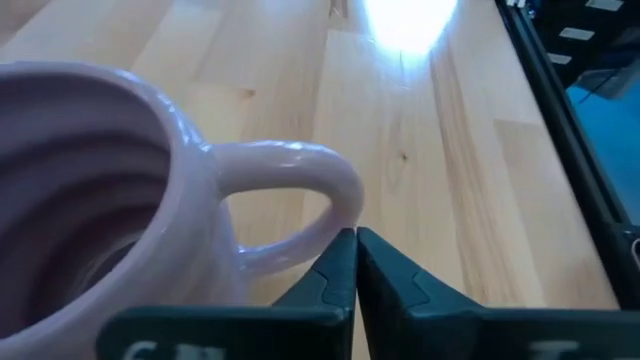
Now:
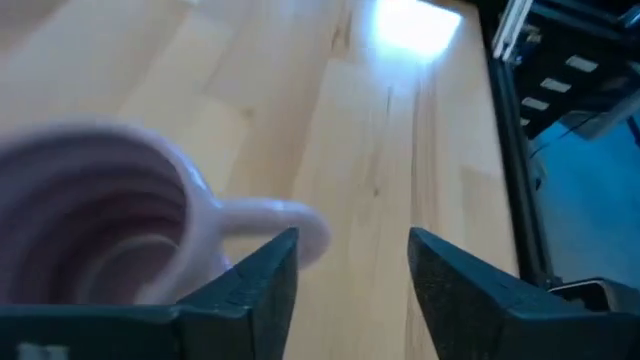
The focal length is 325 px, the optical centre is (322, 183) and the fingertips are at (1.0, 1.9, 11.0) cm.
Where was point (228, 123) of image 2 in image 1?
[226, 106]
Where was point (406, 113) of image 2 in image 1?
[423, 76]
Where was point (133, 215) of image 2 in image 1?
[125, 203]
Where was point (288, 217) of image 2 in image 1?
[309, 157]
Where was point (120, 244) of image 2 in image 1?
[118, 242]
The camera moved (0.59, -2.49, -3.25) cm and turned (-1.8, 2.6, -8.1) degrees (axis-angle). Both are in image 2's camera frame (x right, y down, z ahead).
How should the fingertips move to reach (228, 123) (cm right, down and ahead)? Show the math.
In image 1: (226, 106)
Lens distortion: small
Without the rotation = (226, 106) rotated by (1.8, -2.6, 8.1) degrees = (222, 80)
Shift in y = 80 − 123 = -43 px
Pixels from centre = 80 − 183 = -103 px
Depth = (focal length × move down − pixels from centre × move ahead) ÷ shift = (325 × (-2.49) − (-103) × (-3.25)) ÷ (-43) = (-809.25 − 334.75) ÷ (-43) = -1144 ÷ (-43) = 26.6 cm
Right of the camera = (x − centre x) × depth ÷ focal length = (228 − 322) × 26.6 ÷ 325 = -7.7 cm
Down from the camera = (y − centre y) × depth ÷ focal length = (123 − 183) × 26.6 ÷ 325 = -4.9 cm
Offset = (right, down, depth) − fingertips = (-7.7, -4.9, 26.6) − (1.0, 1.9, 11.0) = (-8.7, -6.8, 15.6) cm
Between the fingers? no
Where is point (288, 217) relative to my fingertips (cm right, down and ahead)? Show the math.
In image 1: (309, 157)
Lens distortion: small
Without the rotation = (309, 157) rotated by (1.8, -2.6, 8.1) degrees = (299, 144)
Shift in y = 144 − 217 = -73 px
Pixels from centre = 144 − 183 = -39 px
Depth = (focal length × move down − pixels from centre × move ahead) ÷ shift = (325 × (-2.49) − (-39) × (-3.25)) ÷ (-73) = (-809.25 − 126.75) ÷ (-73) = -936 ÷ (-73) = 12.8 cm
Right of the camera = (x − centre x) × depth ÷ focal length = (288 − 322) × 12.8 ÷ 325 = -1.3 cm
Down from the camera = (y − centre y) × depth ÷ focal length = (217 − 183) × 12.8 ÷ 325 = 1.3 cm
Offset = (right, down, depth) − fingertips = (-1.3, 1.3, 12.8) − (1.0, 1.9, 11.0) = (-2.3, -0.6, 1.8) cm
Between the fingers? no
